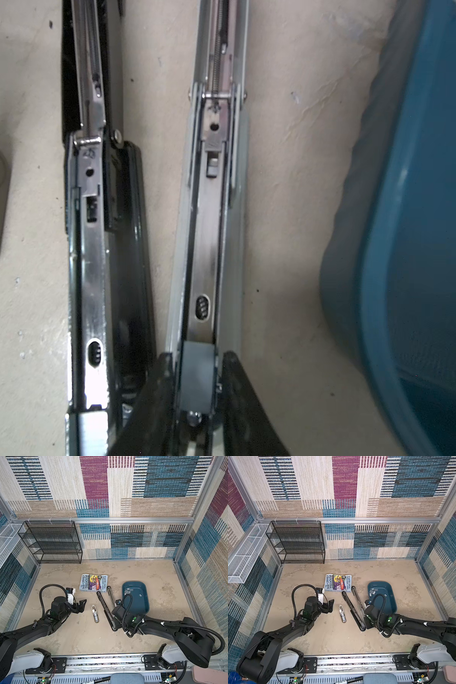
what correction lines the end effector up with the grey stapler near column 209, row 237? horizontal and vertical
1) right by 0.5 cm / down by 3.7 cm
2) right by 0.5 cm / up by 3.7 cm
2
How far must the end effector move forward until its tips are level with the grey stapler near column 209, row 237?
1) 1.7 cm
2) 1.0 cm
3) 2.9 cm
4) 0.5 cm
3
